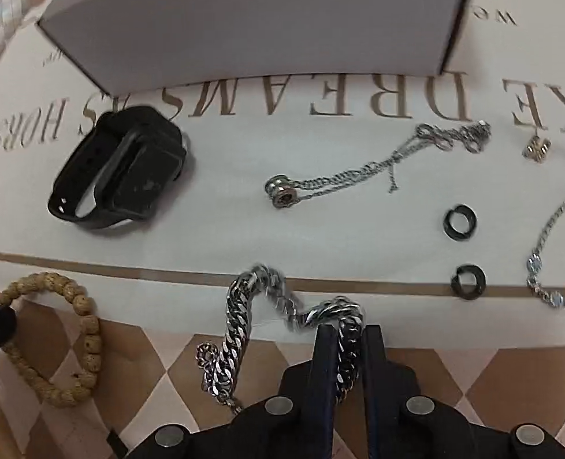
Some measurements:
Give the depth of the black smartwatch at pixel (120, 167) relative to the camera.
around 11.7 cm
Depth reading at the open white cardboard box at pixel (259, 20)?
around 11.8 cm
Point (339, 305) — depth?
around 11.8 cm
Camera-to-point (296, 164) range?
around 13.7 cm
